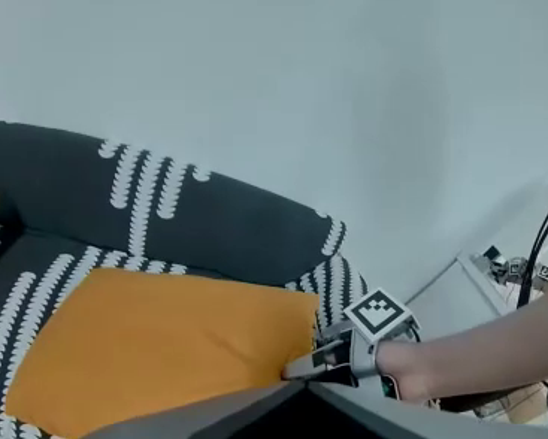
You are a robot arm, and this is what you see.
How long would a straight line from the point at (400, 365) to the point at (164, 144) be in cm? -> 71.9
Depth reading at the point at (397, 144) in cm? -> 67.8
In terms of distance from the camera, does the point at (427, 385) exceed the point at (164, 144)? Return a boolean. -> False
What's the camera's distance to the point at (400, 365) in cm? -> 18.4
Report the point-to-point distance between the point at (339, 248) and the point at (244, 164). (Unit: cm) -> 43.8
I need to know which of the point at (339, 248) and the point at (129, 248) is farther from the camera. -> point at (339, 248)
